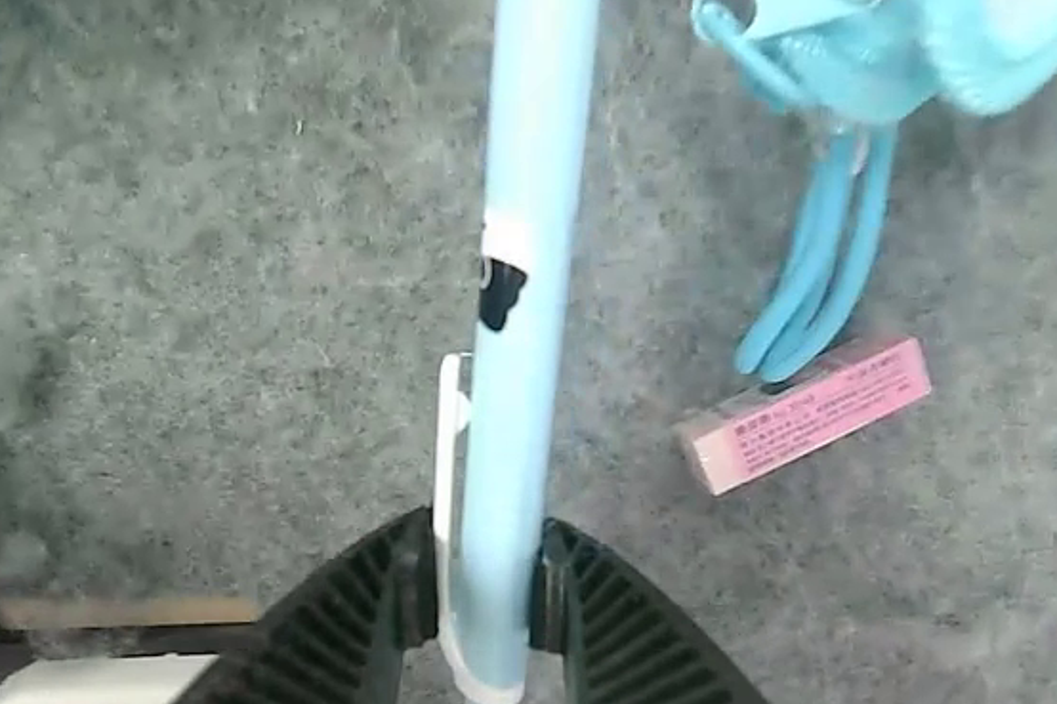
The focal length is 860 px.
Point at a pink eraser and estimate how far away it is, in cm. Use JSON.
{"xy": [861, 382], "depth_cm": 20.5}
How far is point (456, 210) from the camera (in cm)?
19.6
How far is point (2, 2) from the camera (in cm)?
17.3
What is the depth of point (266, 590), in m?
0.210
